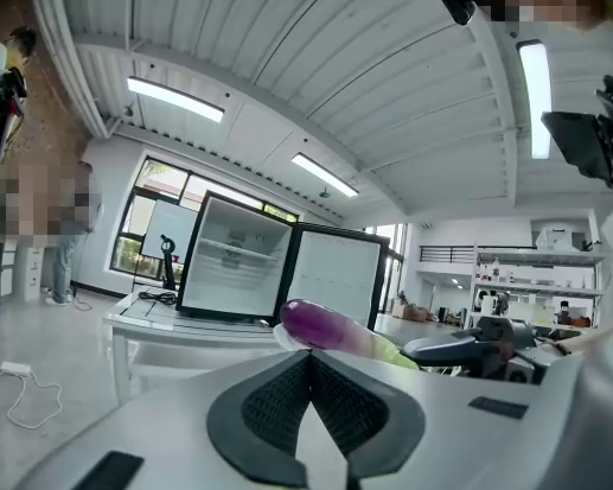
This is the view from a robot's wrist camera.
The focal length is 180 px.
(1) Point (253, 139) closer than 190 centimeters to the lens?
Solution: No.
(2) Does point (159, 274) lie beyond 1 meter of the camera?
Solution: Yes.
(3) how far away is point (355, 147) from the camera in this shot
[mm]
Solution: Roughly 2348 millimeters from the viewpoint.
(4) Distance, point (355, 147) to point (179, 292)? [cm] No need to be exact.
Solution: Somewhere around 262 centimeters.
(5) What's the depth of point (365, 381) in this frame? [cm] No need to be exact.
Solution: Approximately 6 centimeters.
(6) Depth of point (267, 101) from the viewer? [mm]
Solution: It's 1708 millimeters away.
